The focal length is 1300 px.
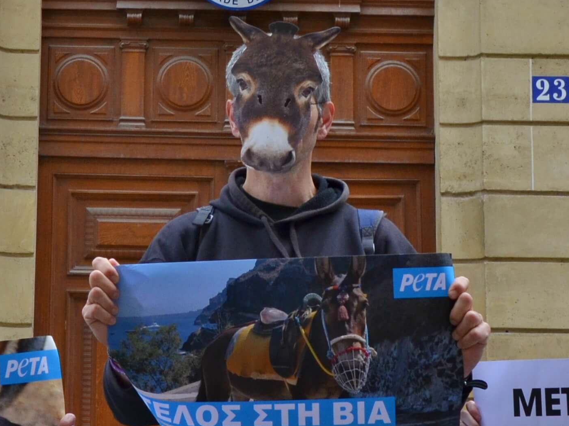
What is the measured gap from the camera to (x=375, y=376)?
11.2 ft

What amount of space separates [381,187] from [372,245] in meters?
5.29

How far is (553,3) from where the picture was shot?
880 centimetres

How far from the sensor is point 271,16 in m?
8.84

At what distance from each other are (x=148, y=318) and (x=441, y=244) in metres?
5.29

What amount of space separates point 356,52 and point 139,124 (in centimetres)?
158

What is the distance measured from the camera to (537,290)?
331 inches

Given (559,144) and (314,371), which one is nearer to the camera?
(314,371)

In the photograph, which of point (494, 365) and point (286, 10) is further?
point (286, 10)

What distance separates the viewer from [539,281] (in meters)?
8.42

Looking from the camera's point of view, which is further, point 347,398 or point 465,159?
point 465,159

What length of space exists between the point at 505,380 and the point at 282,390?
30.7 inches

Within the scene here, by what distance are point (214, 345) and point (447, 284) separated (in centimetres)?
63

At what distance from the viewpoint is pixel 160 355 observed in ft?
11.3

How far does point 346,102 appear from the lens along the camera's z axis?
8.94 metres

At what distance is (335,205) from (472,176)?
5095mm

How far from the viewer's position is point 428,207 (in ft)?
29.0

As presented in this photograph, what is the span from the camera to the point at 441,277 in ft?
11.1

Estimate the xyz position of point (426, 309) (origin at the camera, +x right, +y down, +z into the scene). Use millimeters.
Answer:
(370, 253, 3389)

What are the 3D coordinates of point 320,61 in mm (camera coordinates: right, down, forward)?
(103, -429, 3709)

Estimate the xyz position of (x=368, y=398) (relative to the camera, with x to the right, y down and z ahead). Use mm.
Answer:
(222, 489, 3413)
